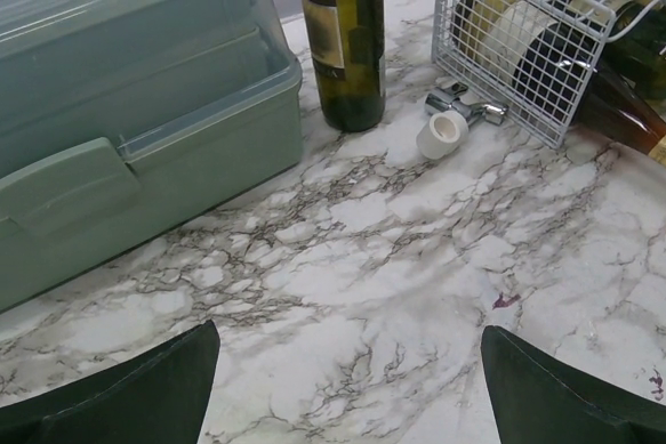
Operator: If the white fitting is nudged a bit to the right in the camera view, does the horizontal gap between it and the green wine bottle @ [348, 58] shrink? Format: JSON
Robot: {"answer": "no"}
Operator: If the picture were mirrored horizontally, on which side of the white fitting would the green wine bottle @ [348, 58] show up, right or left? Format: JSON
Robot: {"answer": "right"}
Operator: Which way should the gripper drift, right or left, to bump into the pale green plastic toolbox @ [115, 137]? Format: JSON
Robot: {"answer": "left"}
